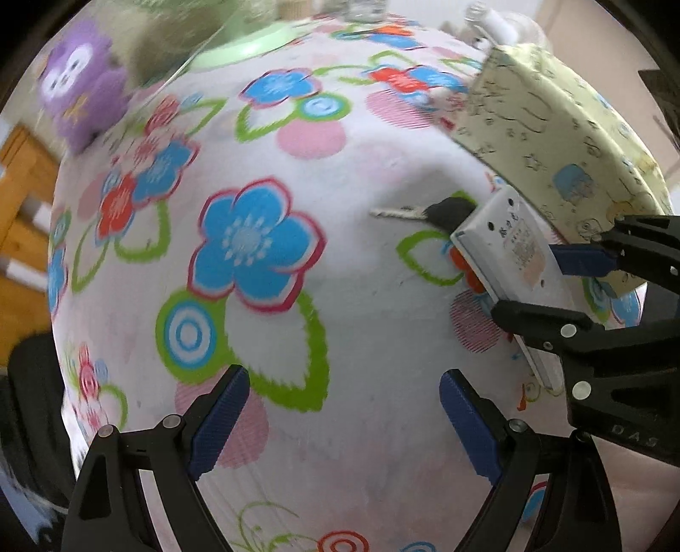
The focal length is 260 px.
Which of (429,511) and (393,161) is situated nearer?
(429,511)

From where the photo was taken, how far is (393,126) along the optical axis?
6.92 inches

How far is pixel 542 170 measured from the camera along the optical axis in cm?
12.7

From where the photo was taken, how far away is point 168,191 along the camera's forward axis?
16.0 cm

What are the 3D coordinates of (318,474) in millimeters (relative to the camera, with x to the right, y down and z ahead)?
(-13, 96, 117)

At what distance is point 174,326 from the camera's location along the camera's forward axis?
0.135m

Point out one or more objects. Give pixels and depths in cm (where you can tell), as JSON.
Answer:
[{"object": "purple plush toy", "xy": [81, 94]}, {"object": "remote", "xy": [506, 251], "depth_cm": 10.0}]

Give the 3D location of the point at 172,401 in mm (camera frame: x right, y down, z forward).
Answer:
(-103, 63, 124)

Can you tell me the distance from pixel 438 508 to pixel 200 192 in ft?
0.863

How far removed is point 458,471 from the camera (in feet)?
0.384

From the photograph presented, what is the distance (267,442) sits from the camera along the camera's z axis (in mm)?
121

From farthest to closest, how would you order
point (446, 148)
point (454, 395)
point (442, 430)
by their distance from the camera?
point (446, 148), point (442, 430), point (454, 395)

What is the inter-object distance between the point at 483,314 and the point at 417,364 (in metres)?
0.051

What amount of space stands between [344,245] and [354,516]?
16.1 centimetres

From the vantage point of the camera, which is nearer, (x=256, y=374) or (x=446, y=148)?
(x=256, y=374)

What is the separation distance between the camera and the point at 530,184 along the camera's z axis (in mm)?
145

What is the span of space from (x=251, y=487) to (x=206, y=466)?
0.241ft

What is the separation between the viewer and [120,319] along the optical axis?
134 millimetres
